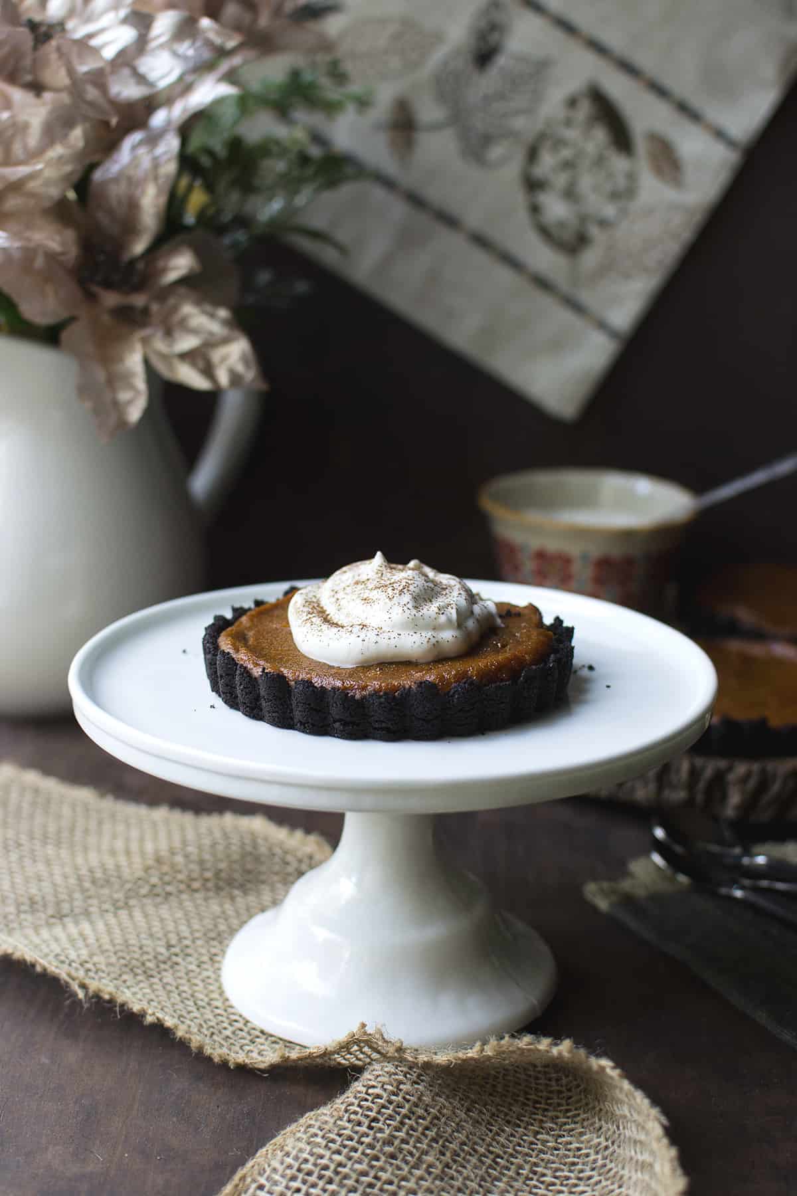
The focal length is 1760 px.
How big is the white plate top of stand at (394, 777) along its longest side?
(1) 86.3 centimeters
(2) 183.7 centimeters
(3) 19.0 centimeters
(4) 40.5 centimeters
3
Please tell me whether the white plate top of stand at (394, 777) or the cake stand pedestal base at (387, 947) is farther from the camera.
(1) the cake stand pedestal base
(2) the white plate top of stand
1
Need the floral patterned cup at (590, 531)'s length.
(1) 17.0 centimeters
(2) 9.4 centimeters
2
What is the true length of the chocolate cookie crust at (388, 703), not its size in pixels?
(1) 31.4 centimeters
(2) 10.7 centimeters
(3) 53.7 centimeters
(4) 18.3 centimeters
2
